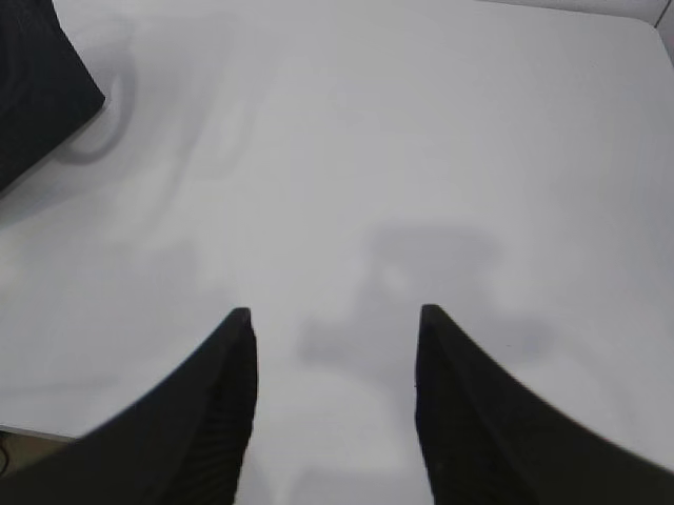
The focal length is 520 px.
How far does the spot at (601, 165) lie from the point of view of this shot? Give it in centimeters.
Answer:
49.5 centimeters
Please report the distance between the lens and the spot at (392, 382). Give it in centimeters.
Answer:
36.3 centimeters
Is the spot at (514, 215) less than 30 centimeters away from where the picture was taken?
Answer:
no
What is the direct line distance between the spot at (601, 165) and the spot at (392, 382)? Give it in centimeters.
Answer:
30.1 centimeters
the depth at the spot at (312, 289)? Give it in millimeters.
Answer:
404 millimeters
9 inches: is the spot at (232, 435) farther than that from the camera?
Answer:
no
